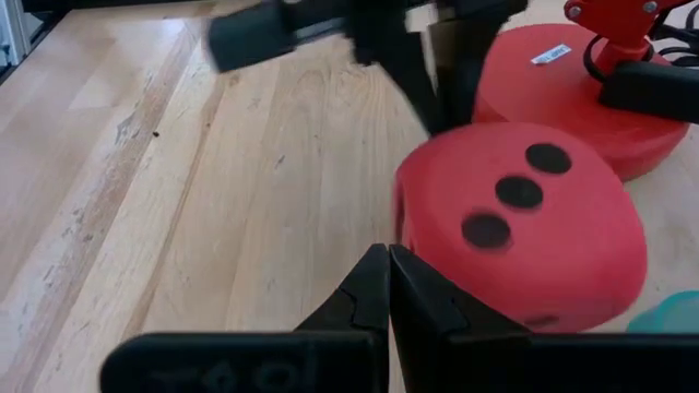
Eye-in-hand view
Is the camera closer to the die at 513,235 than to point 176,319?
yep
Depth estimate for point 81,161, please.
27.2 centimeters
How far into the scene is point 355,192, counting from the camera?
23.3 centimeters
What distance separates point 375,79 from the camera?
29.8 centimeters
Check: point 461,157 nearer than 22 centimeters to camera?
yep
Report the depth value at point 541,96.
23.0 centimeters
